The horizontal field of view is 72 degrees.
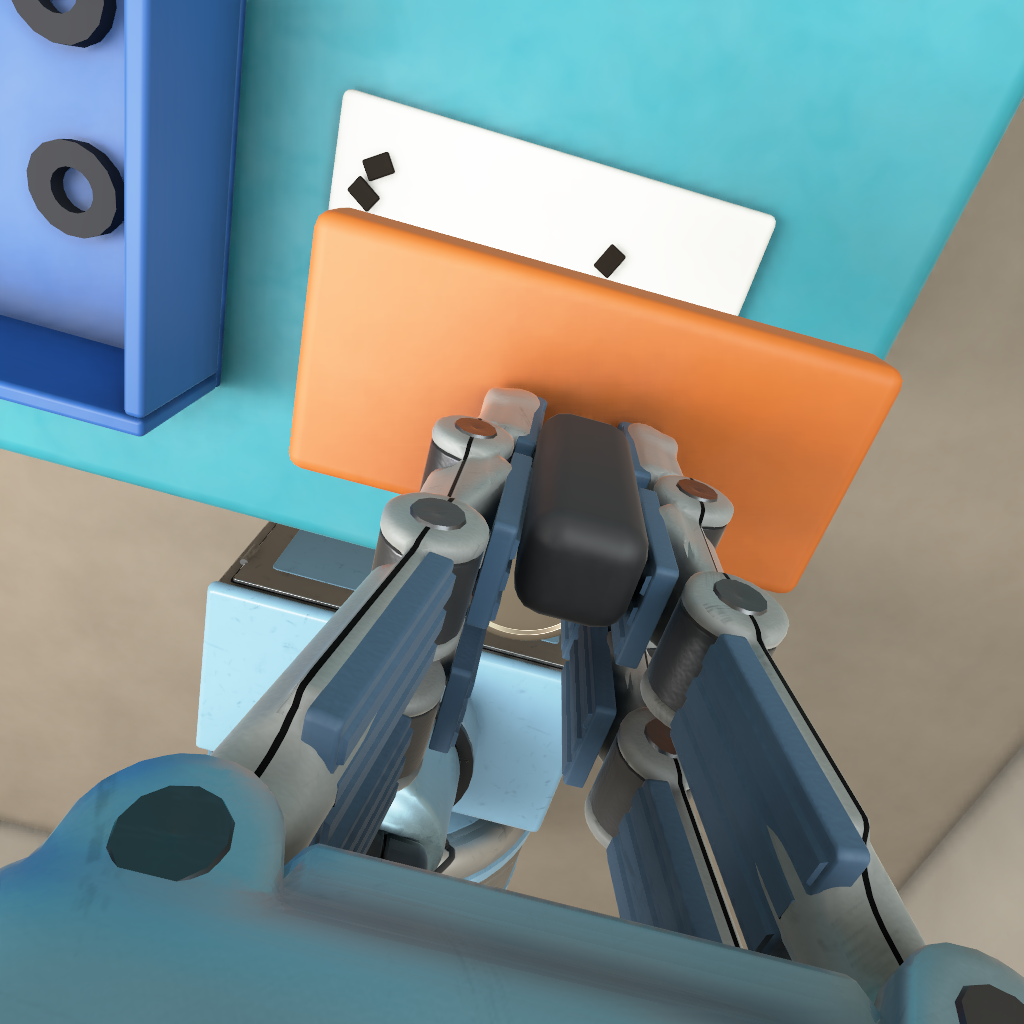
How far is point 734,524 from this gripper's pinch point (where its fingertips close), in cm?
4.8

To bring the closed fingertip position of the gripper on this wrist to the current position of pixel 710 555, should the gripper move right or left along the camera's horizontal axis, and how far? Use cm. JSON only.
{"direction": "right", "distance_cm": 2.3}

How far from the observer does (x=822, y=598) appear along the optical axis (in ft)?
4.35

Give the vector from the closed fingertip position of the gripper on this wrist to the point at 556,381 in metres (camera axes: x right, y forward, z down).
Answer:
(0.002, 0.005, -0.035)

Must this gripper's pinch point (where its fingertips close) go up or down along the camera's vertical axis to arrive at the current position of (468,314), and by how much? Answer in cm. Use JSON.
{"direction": "up", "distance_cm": 4.8}

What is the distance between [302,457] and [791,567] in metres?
0.12

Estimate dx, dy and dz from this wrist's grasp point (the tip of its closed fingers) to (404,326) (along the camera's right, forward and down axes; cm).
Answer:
(-3.1, 0.2, -4.6)

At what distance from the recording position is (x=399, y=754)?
0.10 m

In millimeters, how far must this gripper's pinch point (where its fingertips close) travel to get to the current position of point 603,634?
25

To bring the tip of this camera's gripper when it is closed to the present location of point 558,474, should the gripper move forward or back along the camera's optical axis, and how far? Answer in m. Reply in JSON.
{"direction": "back", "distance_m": 0.039}

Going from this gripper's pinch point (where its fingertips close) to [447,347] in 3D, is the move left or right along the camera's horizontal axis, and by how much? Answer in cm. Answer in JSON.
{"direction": "left", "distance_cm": 2.2}

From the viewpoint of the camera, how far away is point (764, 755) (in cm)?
7.6

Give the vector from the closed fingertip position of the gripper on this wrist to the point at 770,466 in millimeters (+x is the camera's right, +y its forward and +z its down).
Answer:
(50, 10, -16)

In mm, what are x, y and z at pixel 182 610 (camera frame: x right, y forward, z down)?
(-690, 1467, 206)

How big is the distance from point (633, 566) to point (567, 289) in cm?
7.2

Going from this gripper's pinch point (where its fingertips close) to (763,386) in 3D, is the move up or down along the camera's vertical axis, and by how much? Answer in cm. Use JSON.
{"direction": "up", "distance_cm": 3.3}

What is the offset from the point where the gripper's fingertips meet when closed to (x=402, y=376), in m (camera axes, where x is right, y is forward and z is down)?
(-0.033, 0.007, -0.036)

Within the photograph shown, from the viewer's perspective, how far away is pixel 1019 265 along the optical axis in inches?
40.84

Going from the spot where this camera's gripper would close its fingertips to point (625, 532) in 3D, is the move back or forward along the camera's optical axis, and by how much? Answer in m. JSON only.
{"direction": "back", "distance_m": 0.051}

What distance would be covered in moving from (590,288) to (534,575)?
7.3cm
